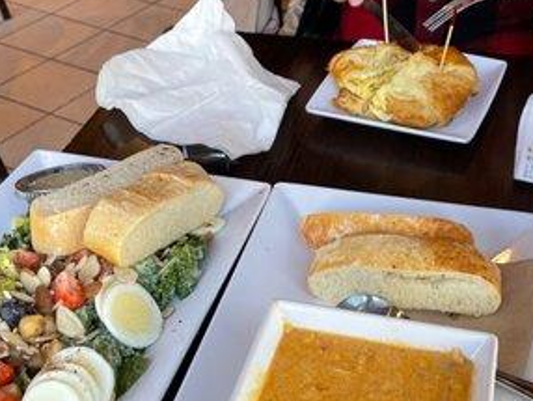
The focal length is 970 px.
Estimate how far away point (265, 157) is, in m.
0.75
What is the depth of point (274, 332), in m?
0.54
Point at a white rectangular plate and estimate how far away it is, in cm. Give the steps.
Position in the image: (442, 133)
Endpoints: (308, 110), (492, 101)
Span in pixels = sqrt((492 - 308)**2 + (110 - 101)**2) = 184 px
Physical span ~ 14.7 cm
Depth = focal length * physical span / span in pixels = 970 * 14.7 / 184 = 77.5 cm
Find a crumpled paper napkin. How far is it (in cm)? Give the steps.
Position in the image: (198, 86)
Endpoints: (103, 66), (286, 103)
Span in pixels = sqrt((286 - 103)**2 + (103 - 66)**2) = 187 px
Physical span ~ 15.1 cm
Depth = focal length * physical span / span in pixels = 970 * 15.1 / 187 = 78.3 cm
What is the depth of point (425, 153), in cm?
74.5
